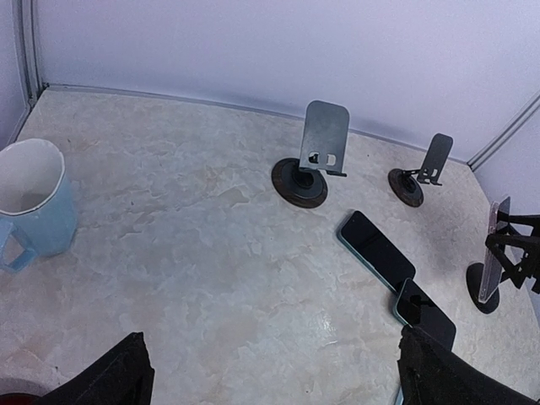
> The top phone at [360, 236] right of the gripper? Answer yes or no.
yes
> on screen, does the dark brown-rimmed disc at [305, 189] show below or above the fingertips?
above
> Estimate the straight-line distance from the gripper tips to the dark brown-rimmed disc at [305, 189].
roughly 36.0 centimeters
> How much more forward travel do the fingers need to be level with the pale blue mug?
roughly 10.5 centimeters
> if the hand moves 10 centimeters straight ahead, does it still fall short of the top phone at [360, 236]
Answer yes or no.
yes
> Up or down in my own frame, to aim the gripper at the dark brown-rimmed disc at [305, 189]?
down
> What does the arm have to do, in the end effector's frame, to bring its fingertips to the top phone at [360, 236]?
right by 13.6 centimeters, then down by 14.9 centimeters, then forward by 30.5 centimeters
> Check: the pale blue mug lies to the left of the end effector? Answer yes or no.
yes
